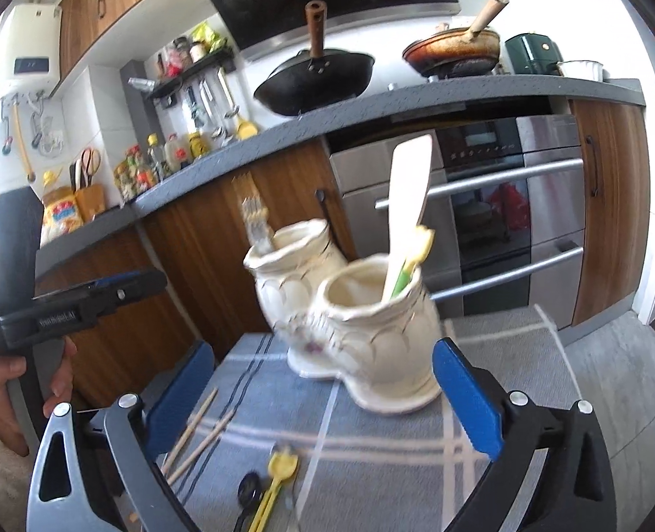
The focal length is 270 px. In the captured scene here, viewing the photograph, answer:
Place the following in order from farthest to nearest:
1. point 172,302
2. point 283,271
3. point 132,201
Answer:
point 172,302, point 132,201, point 283,271

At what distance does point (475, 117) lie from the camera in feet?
1.410

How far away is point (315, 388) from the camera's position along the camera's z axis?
27.0 cm

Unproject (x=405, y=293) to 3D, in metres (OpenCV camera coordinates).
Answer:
(0.050, 0.018, 0.170)

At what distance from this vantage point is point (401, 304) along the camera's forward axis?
0.554 ft

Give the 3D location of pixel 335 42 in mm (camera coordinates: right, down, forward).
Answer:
(37, -859, 784)

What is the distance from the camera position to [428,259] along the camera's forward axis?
52.7 cm

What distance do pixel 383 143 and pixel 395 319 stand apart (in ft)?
1.226

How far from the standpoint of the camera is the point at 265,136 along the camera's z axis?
426 millimetres

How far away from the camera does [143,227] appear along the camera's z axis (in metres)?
0.547

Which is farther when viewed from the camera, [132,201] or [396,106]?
[132,201]

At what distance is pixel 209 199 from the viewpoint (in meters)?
0.509

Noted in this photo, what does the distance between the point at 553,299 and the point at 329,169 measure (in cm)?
65.8

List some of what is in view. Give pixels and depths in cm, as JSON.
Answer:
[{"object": "yellow-green utensil", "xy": [412, 261], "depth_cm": 18.5}, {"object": "grey striped cloth", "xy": [368, 455], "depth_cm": 18.1}, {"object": "steel oven", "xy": [523, 208], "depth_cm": 45.9}, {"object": "wooden spatula", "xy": [407, 185], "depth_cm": 19.9}, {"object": "yellow utensil", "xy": [275, 487], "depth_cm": 16.5}, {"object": "black spoon", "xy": [248, 490], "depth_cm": 16.1}]

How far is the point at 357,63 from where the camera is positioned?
539 mm

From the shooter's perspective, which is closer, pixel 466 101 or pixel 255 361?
pixel 255 361

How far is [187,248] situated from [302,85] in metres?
0.470

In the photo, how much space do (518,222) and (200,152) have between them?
1080mm
